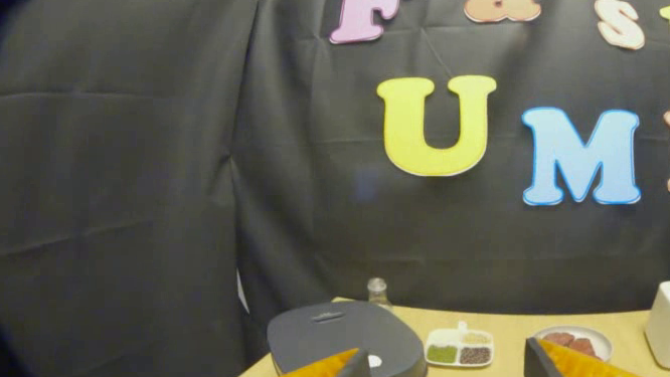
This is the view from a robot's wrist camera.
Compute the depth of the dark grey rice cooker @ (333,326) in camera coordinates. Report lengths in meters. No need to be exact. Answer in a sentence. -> The dark grey rice cooker @ (333,326) appears at a camera distance of 0.53 meters.
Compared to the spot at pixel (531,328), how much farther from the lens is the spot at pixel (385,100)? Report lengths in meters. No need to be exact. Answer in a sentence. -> The offset in depth of the spot at pixel (385,100) relative to the spot at pixel (531,328) is 0.26 meters.
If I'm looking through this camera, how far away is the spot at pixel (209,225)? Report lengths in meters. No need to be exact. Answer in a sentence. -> The spot at pixel (209,225) lies at roughly 1.04 meters from the camera.
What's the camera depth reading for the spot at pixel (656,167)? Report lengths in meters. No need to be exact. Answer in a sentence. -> The spot at pixel (656,167) appears at a camera distance of 0.60 meters.
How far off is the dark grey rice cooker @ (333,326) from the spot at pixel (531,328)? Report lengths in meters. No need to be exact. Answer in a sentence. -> Measured in 3D, the distance from the spot at pixel (531,328) to the dark grey rice cooker @ (333,326) is 0.59 meters.
